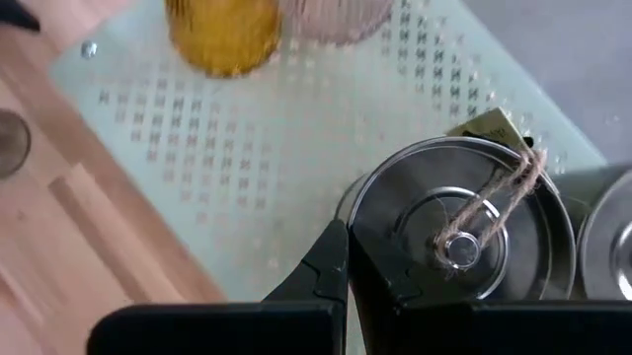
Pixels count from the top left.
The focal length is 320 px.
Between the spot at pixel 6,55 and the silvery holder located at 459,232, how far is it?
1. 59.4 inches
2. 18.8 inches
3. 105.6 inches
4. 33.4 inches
2.
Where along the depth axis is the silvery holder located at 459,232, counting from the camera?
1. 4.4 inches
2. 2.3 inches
1.
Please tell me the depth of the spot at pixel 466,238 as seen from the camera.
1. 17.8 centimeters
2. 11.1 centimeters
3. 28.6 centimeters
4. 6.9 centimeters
2.
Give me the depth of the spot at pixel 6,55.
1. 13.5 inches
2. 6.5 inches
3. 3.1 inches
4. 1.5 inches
1.
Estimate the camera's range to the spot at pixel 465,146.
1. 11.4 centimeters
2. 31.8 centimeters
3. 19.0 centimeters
1.
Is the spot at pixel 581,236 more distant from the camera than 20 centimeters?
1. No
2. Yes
1.
